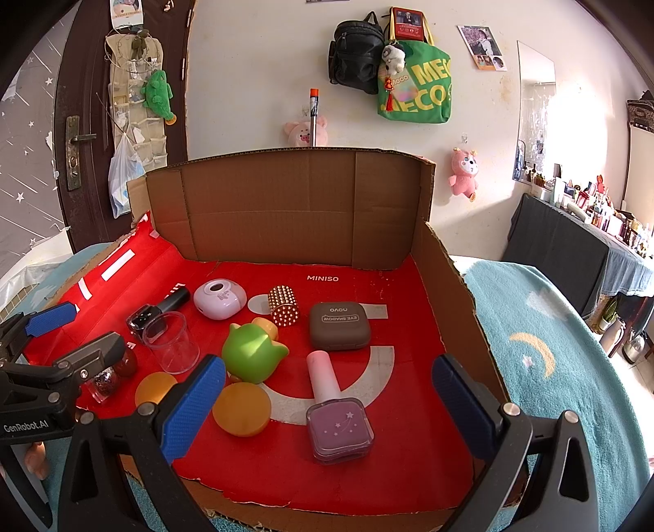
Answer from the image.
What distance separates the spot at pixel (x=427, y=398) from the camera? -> approximately 15.1 cm
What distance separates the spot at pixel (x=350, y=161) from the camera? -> approximately 22.9 cm
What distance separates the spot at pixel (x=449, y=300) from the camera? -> approximately 16.0 cm
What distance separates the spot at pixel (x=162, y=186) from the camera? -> approximately 26.0 cm
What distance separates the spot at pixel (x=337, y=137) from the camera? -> approximately 100.4 cm
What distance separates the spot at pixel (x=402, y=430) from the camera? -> approximately 13.5 cm
